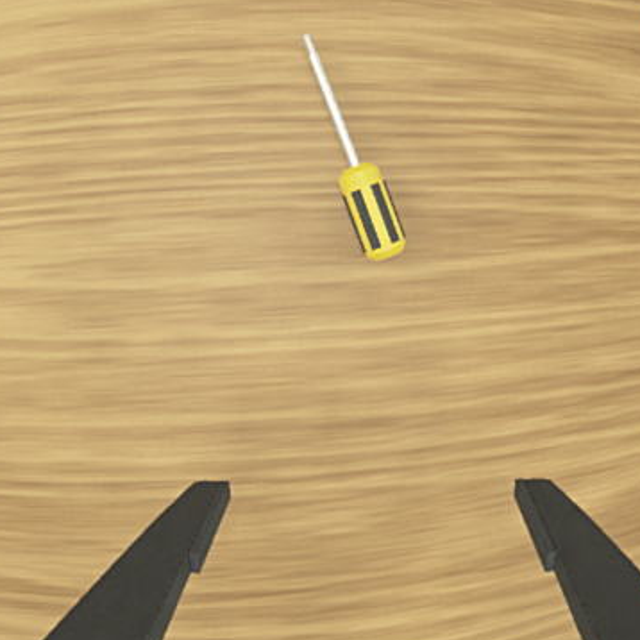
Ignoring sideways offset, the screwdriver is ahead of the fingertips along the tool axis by 13 cm.
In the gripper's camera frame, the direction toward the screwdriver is up.
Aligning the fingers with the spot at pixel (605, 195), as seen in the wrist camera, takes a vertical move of 6 cm up.
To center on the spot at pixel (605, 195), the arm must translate right.
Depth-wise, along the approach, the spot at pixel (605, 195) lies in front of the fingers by 18 cm.
